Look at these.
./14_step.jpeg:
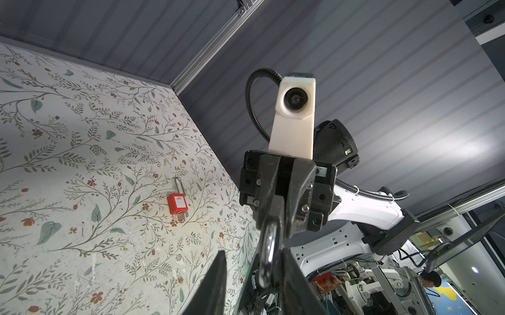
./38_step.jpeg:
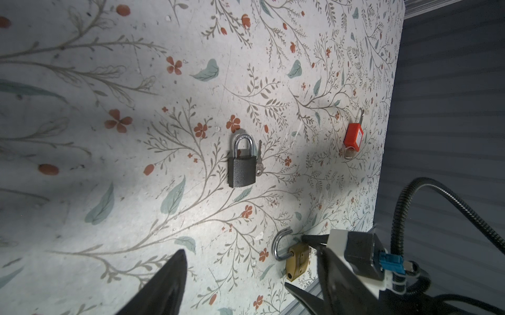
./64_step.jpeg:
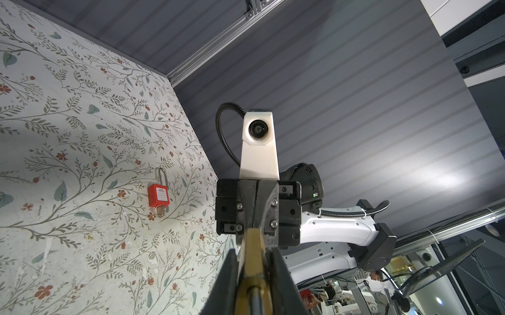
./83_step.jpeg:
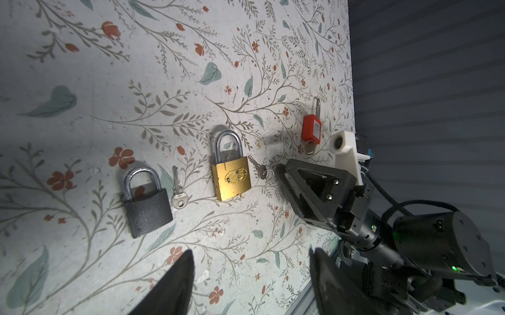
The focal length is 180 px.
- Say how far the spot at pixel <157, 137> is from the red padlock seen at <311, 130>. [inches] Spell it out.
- ten inches
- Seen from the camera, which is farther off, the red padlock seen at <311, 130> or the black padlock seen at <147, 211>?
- the red padlock
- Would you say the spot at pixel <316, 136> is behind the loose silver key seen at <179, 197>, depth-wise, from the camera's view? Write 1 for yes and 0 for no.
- 1
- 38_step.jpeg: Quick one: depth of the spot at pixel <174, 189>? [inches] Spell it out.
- six inches
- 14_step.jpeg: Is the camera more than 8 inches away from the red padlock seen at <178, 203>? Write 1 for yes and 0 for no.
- 1
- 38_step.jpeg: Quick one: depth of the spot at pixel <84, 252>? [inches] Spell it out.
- four inches
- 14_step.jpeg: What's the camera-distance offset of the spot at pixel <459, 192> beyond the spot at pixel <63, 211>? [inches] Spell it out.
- fourteen inches
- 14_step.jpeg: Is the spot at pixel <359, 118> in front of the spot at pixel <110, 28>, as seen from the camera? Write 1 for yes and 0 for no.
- 0
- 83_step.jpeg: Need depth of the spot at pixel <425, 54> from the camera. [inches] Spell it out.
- twenty inches
